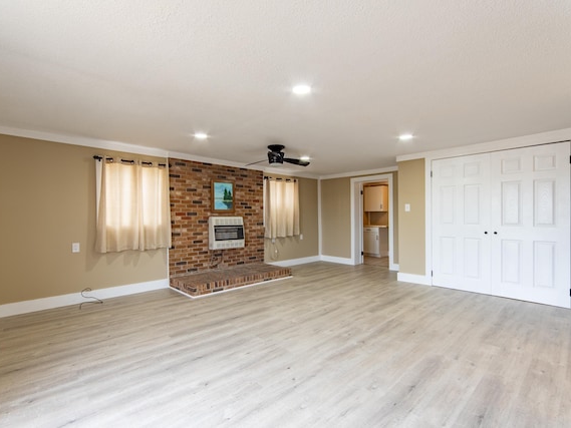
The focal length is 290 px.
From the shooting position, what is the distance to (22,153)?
3.54 metres

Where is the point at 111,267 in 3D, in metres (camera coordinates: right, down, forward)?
(-2.65, 0.81, 4.24)

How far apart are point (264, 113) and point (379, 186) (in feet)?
20.2

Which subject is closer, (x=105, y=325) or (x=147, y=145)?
(x=105, y=325)

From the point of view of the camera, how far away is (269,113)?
306 centimetres

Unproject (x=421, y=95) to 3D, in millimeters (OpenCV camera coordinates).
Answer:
(1247, -1086, 2669)

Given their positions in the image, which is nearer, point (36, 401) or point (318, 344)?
point (36, 401)

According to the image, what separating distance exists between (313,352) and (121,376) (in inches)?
62.4

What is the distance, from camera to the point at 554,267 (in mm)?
3965

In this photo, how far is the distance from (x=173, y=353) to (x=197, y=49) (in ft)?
8.17

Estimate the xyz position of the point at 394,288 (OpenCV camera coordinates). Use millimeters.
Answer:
(1825, 1247, 4863)

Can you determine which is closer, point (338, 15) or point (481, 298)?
point (338, 15)

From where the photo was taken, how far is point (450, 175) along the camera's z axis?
4.84 metres

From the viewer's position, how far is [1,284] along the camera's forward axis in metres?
3.39

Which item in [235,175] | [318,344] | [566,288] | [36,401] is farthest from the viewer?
[235,175]

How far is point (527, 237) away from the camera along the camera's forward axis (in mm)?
4170

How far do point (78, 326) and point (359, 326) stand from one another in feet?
10.4

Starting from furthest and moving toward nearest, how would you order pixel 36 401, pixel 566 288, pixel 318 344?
pixel 566 288, pixel 318 344, pixel 36 401

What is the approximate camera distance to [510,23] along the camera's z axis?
5.50 feet

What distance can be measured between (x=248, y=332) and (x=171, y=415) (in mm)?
1298

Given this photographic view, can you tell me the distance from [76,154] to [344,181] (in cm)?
562

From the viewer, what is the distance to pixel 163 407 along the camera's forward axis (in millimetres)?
1831

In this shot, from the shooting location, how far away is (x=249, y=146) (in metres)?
4.53
